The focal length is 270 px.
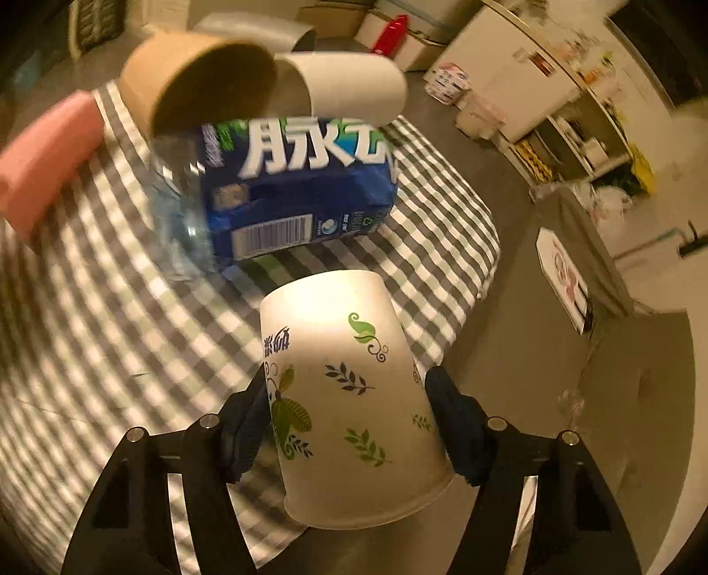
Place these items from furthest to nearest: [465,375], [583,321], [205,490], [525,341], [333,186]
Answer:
[583,321] → [525,341] → [465,375] → [333,186] → [205,490]

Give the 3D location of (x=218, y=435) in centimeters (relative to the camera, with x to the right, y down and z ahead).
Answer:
(-4.1, 4.2, 6.8)

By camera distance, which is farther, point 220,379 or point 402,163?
point 402,163

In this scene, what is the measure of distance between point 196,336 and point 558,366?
77.3 cm

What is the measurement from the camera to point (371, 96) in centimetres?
14.8

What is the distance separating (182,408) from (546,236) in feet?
3.021

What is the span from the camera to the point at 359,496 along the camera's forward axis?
6.0 centimetres

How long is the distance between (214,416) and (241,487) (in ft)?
0.222

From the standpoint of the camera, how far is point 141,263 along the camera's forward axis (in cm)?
11.4

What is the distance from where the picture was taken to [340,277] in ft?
0.305

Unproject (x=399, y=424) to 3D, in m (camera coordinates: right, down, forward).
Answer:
(0.013, 0.036, 0.071)

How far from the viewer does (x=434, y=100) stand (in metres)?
1.261

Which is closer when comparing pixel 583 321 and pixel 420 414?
pixel 420 414

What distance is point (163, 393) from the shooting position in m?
0.103

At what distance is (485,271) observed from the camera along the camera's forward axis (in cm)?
21.4

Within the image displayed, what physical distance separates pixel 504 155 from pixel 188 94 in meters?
1.868

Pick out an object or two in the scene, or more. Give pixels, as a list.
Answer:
- checked tablecloth (110,309)

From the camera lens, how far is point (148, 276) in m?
0.114
